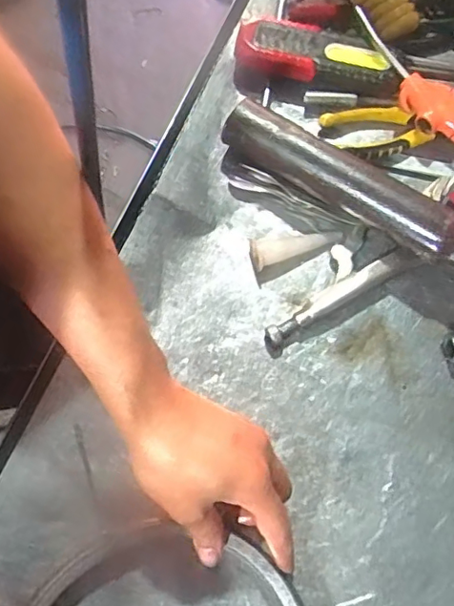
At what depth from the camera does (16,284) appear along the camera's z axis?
1.076 ft

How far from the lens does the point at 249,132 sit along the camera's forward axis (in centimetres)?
49.4

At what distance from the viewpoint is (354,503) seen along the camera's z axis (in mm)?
451

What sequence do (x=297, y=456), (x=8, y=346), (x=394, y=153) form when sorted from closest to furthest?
(x=8, y=346)
(x=297, y=456)
(x=394, y=153)

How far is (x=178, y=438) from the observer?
35.6 cm

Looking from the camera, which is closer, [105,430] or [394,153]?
[105,430]

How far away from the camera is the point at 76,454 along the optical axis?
43.8 centimetres

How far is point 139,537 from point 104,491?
0.135ft

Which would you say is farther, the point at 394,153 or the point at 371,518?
the point at 394,153

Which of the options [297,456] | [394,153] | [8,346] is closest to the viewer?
[8,346]

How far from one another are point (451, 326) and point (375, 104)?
218 millimetres

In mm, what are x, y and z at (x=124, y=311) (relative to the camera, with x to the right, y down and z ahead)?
(-62, 4, 342)

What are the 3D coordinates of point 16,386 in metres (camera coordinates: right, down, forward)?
(-0.162, 0.062, 0.439)

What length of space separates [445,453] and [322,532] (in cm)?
11.7

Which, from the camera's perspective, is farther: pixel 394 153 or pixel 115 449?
pixel 394 153

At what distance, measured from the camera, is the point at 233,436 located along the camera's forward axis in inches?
14.55

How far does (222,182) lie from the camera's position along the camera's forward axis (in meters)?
0.518

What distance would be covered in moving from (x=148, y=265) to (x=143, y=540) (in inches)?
8.22

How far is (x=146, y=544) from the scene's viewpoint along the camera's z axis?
1.415 feet

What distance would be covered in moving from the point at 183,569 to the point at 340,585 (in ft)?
0.371

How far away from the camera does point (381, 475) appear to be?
45.7 centimetres

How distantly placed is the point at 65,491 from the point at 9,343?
0.380ft

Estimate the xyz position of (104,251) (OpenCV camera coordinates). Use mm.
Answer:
(-73, -31, 331)
